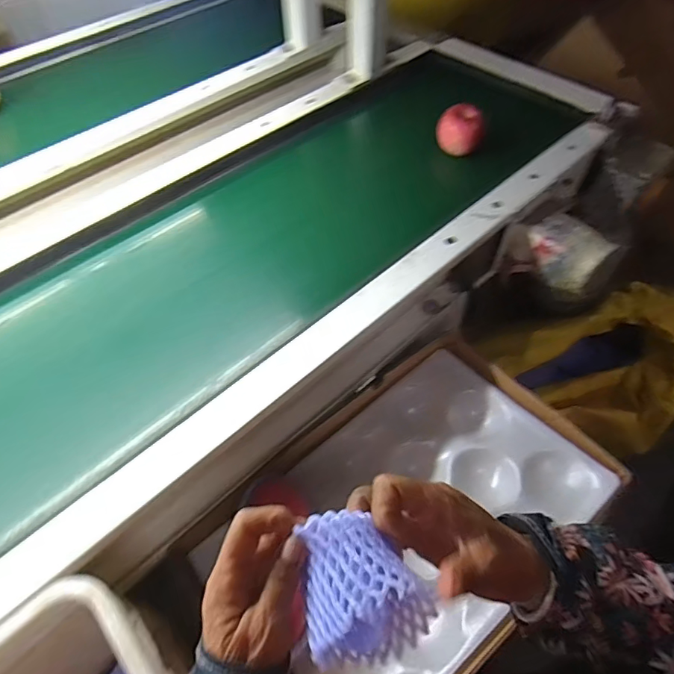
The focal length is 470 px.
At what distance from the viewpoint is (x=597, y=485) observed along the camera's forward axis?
592mm

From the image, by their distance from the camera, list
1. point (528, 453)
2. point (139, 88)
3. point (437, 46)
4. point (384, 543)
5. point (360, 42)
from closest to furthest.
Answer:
point (384, 543) → point (528, 453) → point (360, 42) → point (437, 46) → point (139, 88)

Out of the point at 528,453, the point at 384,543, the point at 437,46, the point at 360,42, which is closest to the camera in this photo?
the point at 384,543

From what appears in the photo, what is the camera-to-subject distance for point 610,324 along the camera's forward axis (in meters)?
1.00

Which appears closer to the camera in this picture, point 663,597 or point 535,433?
point 663,597

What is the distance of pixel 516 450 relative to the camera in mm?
638

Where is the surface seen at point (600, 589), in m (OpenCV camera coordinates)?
(0.162, 0.156, 0.293)

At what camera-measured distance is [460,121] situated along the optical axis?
2.602 feet

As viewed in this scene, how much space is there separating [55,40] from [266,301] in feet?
2.42

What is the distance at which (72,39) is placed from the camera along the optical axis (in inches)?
39.99

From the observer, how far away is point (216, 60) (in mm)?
1270

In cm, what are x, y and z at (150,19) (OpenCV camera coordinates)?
(-44.3, -75.1, 110.5)

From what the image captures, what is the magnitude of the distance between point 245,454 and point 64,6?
154.0 centimetres

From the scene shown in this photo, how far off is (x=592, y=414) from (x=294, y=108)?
2.916 feet

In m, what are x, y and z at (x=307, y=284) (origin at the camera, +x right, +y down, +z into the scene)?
(-0.059, -0.102, 0.920)

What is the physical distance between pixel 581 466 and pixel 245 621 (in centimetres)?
50.6

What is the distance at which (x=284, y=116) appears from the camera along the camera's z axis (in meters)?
0.86

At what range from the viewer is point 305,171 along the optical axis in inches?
37.31

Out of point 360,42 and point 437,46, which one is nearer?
point 360,42

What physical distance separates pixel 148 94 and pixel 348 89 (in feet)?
1.90

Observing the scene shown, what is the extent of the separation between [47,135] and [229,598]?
1.15 m

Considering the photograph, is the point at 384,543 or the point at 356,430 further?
the point at 356,430

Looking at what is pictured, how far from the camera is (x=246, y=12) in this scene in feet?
4.13
